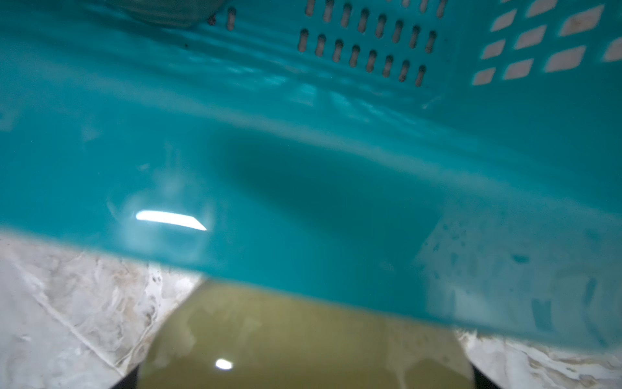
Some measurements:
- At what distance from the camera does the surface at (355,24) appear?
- 107 mm
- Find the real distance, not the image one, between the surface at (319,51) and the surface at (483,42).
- 74 mm
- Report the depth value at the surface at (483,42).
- 99 mm
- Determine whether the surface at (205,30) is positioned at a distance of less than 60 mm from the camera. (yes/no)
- No
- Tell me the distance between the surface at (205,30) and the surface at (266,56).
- 31 mm
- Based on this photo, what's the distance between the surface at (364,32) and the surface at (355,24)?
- 6 mm
